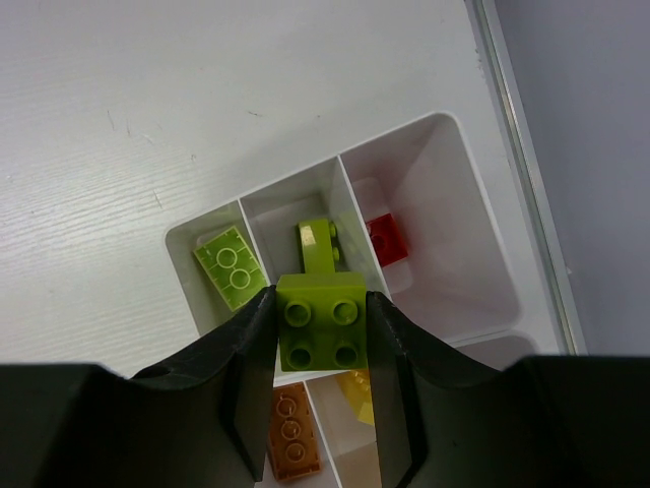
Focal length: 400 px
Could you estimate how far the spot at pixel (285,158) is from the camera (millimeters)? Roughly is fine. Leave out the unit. 288
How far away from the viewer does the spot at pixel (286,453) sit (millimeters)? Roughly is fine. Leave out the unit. 271
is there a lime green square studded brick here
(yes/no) Yes
